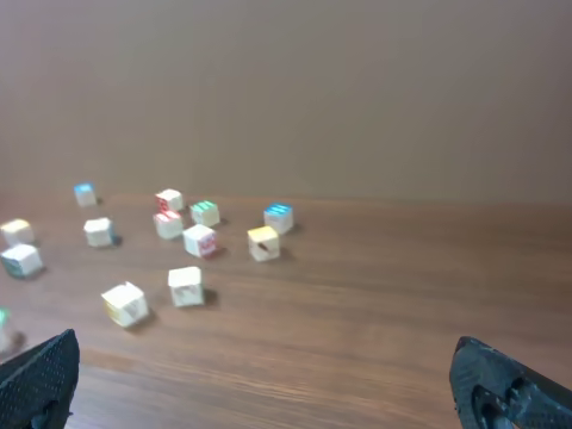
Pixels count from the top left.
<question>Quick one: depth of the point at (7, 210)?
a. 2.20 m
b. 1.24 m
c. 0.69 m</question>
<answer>c.</answer>
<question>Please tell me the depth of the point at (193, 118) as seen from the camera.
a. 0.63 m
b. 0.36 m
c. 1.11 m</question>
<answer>a.</answer>
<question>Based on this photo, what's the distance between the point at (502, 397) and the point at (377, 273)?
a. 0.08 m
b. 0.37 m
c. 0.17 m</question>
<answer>b.</answer>
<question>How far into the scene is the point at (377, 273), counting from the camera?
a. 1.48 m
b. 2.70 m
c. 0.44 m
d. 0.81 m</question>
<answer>c.</answer>
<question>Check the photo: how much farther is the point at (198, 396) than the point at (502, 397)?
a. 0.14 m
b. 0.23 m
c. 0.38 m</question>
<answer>b.</answer>
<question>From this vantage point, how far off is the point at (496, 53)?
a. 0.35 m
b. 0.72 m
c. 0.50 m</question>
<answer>c.</answer>
